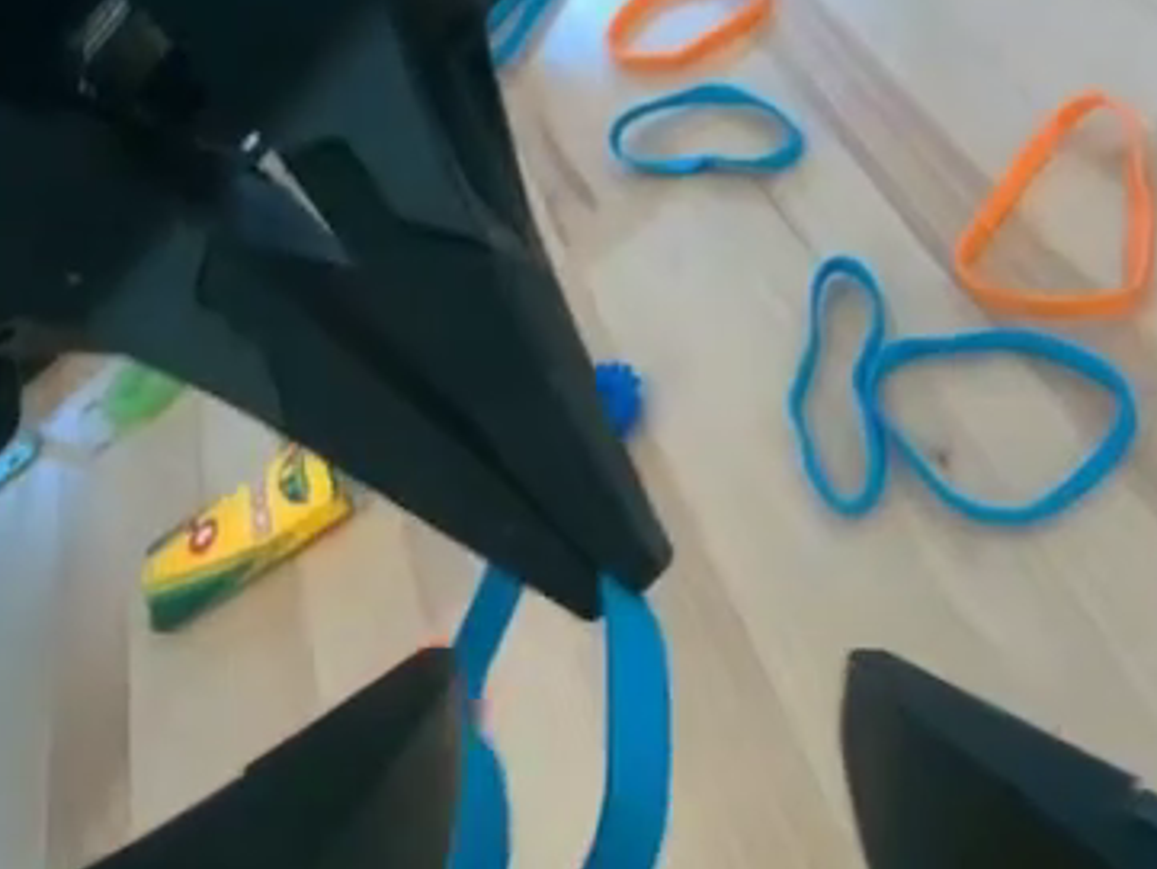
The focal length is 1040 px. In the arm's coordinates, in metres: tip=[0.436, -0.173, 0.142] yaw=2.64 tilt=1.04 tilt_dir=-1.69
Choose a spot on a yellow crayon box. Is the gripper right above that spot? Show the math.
Yellow crayon box: at (283, 508)
Where the gripper would land: (649, 697)
Offset right in the picture ≈ -0.206 m
Offset up in the picture ≈ 0.166 m
Picture right, in the arm's axes = (cos(yaw), sin(yaw)) = (cos(2.64), sin(2.64)) = (-0.877, 0.481)
Picture up, in the arm's axes = (-sin(yaw), cos(yaw)) = (-0.481, -0.877)
Move = offset right × picture right + offset up × picture up = -0.206 × (-0.877, 0.481) + 0.166 × (-0.481, -0.877) = (0.101, -0.245) m
Goal = tip + move = (0.436, -0.173) + (0.101, -0.245) = (0.537, -0.418) m
Distance to move = √(0.101² + (-0.245)²) = 0.265 m
Lined up (within 0.02 m)? 0.265 ≥ 0.02, so no
